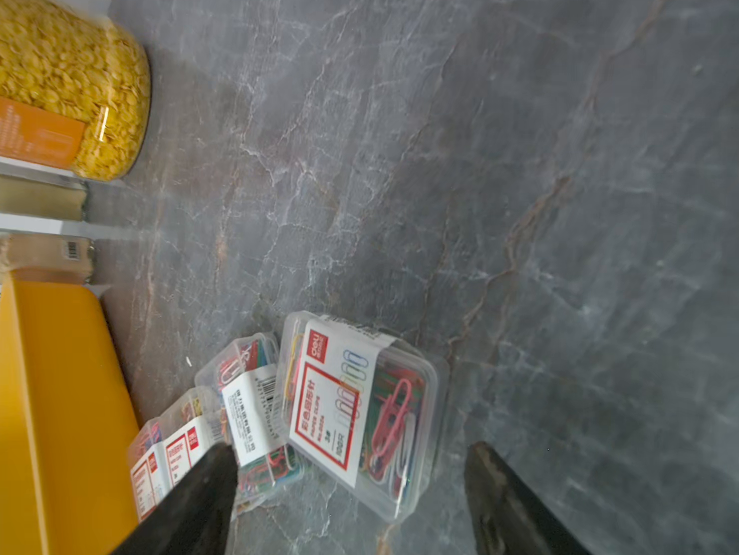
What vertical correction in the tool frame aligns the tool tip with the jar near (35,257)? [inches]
down: 2.2in
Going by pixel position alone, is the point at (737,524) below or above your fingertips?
below
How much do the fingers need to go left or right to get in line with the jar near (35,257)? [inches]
left: 12.8in
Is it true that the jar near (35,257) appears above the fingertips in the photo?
yes
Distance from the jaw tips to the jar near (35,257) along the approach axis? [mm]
about 246mm
